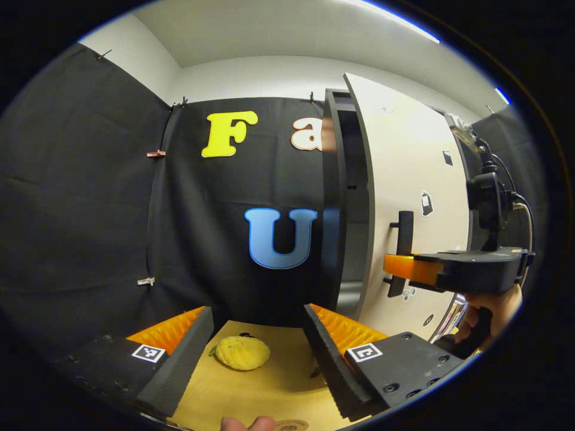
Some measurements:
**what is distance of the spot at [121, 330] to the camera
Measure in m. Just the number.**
0.44

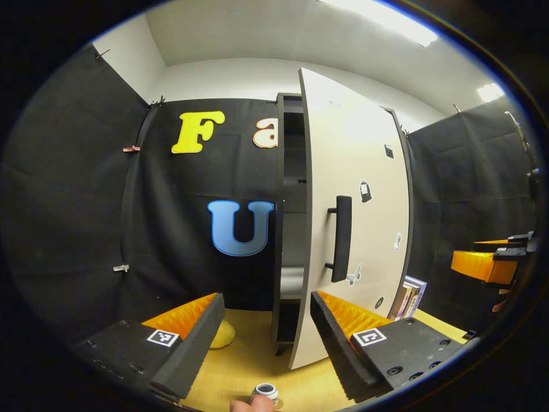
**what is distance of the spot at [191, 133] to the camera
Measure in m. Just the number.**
0.87

